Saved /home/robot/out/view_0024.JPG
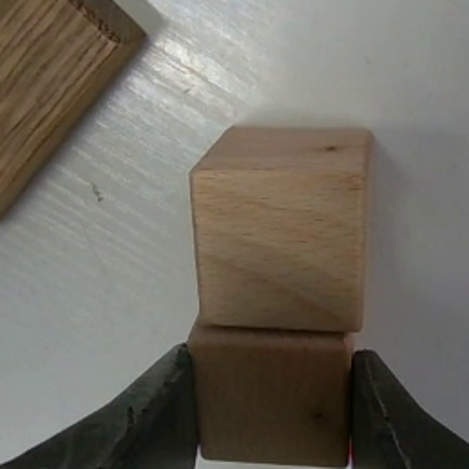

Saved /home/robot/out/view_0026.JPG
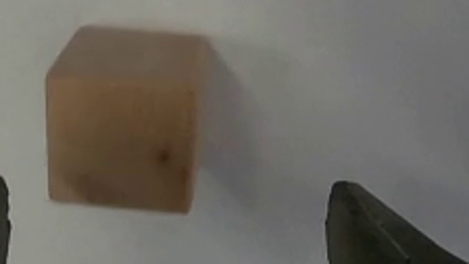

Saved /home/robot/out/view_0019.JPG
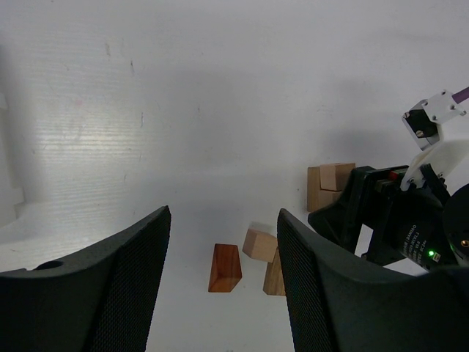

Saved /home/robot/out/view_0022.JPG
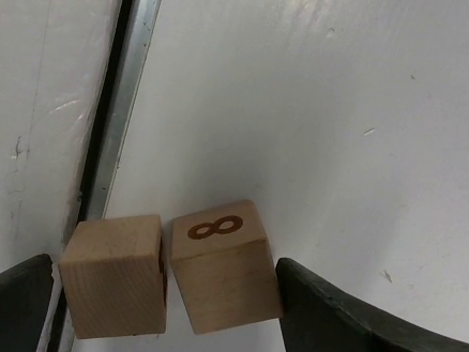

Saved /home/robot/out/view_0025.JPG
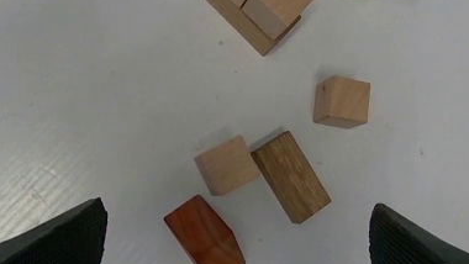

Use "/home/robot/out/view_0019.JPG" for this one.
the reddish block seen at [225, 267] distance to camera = 13 inches
